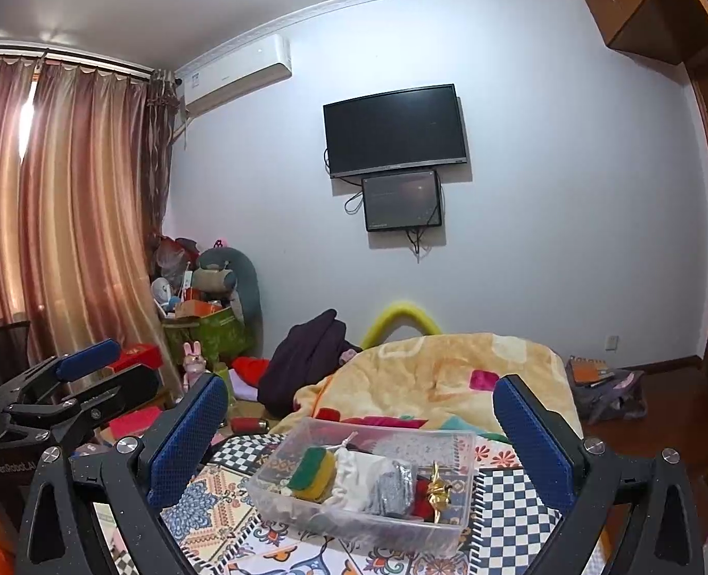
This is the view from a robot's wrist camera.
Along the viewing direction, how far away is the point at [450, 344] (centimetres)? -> 94.2
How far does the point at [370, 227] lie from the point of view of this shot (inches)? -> 64.7
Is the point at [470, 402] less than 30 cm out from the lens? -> No
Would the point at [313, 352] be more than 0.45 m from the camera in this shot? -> Yes
